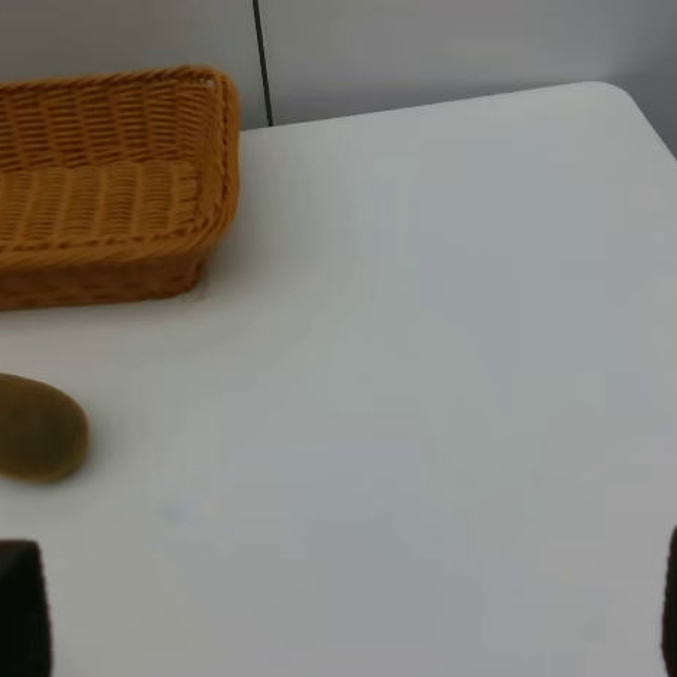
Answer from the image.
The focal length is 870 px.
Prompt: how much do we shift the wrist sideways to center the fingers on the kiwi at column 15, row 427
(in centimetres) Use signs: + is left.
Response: +15.5

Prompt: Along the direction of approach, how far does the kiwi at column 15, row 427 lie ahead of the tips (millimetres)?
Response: 286

